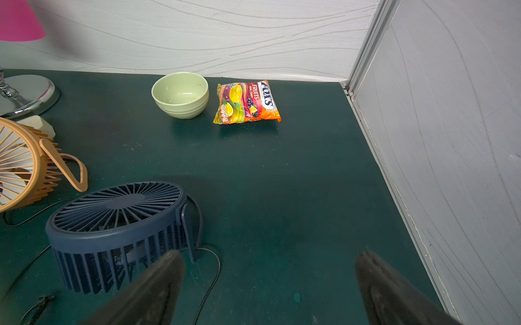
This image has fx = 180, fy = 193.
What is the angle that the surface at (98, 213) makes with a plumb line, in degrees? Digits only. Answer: 54
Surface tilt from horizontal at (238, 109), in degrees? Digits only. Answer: 27
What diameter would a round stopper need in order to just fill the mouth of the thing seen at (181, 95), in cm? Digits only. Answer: 10.7
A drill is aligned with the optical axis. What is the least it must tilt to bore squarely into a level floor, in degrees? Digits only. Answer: 36
